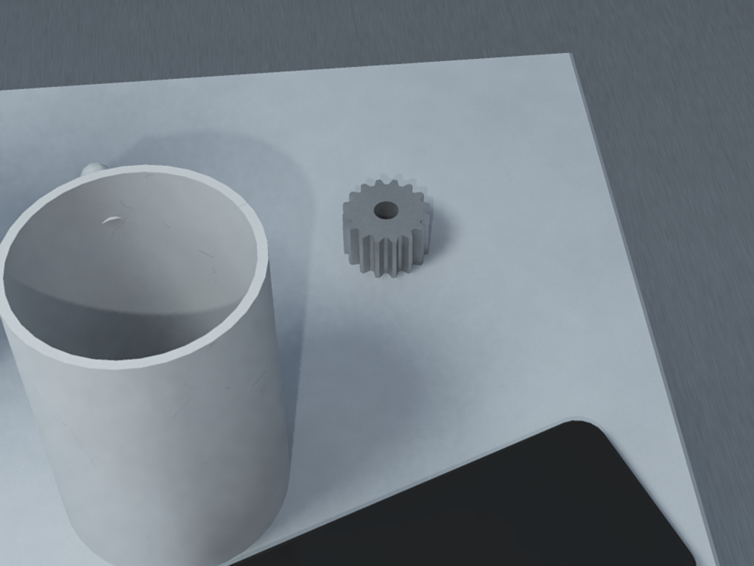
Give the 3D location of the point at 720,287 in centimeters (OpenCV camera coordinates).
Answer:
(36.7, 0.4, 147.0)

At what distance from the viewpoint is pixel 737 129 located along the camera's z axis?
5.354ft

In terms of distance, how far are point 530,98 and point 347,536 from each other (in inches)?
9.19

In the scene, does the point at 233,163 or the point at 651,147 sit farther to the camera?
the point at 651,147

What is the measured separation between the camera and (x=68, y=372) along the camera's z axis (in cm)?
36.6

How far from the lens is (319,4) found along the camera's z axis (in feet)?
5.89

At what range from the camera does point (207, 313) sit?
45.6 centimetres

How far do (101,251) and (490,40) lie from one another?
4.482ft

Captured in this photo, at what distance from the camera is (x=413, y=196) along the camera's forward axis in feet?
1.73

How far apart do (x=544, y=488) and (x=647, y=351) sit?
0.08 m

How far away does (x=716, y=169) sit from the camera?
5.207ft

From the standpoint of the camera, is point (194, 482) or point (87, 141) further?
point (87, 141)

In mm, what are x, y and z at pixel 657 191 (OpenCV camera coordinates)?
(319, -104, 1565)

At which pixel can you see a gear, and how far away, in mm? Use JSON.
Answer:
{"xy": [386, 228], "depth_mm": 516}

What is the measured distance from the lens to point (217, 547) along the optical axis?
438 mm

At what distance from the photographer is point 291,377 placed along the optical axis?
49.6 centimetres

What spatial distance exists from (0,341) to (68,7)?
1367 millimetres
